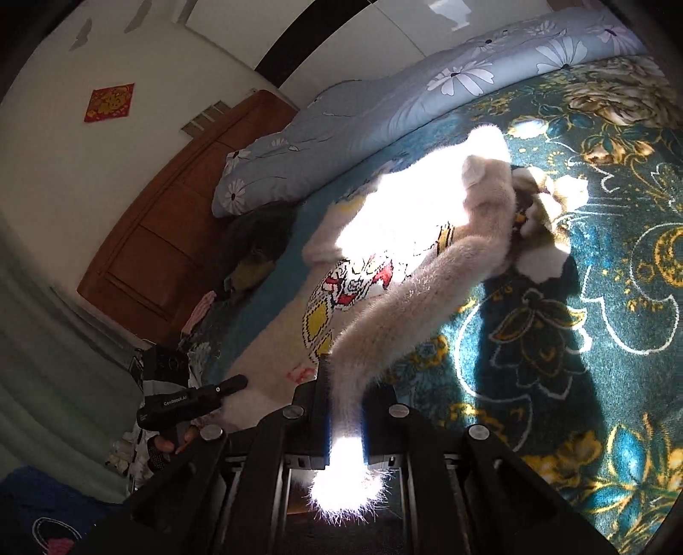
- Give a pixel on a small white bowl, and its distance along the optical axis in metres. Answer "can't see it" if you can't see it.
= can't see it
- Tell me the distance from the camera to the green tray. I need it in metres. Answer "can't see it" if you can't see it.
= can't see it
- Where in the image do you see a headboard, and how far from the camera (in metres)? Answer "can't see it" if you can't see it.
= <171, 222>, 0.995 metres
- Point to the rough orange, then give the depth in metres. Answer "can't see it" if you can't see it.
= can't see it
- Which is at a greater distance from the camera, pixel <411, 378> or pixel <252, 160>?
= pixel <252, 160>
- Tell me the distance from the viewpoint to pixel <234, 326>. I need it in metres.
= 0.654
